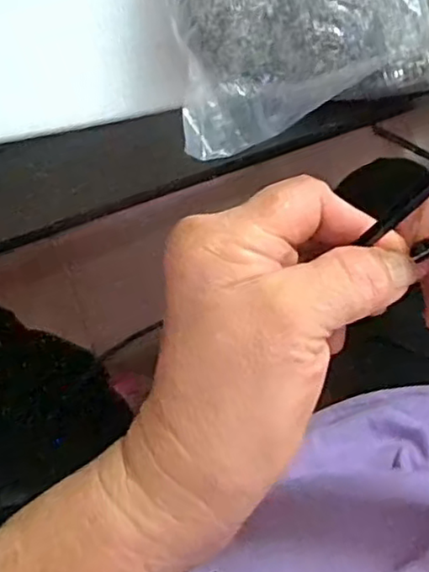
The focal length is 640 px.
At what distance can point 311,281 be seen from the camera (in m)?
0.204

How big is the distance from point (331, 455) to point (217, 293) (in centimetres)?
27.6

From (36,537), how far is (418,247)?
0.518 feet

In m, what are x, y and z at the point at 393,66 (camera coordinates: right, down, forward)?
(0.088, -0.108, 0.297)

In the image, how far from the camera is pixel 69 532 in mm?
215

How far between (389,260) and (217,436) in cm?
8.5

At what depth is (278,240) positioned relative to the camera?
0.214 m

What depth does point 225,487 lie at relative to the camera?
0.200 meters

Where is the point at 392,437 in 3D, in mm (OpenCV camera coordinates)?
(121, 99, 446)

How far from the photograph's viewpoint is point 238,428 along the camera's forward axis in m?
0.198

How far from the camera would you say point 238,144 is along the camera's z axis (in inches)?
11.89

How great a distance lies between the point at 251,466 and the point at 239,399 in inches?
0.77

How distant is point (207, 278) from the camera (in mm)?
202

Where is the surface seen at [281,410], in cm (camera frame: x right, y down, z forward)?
(2.1, 3.6, 20.0)

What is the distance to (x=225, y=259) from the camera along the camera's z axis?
0.670 feet

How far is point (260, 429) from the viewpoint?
19.9cm

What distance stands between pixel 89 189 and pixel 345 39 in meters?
0.189

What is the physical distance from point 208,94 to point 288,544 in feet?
0.722
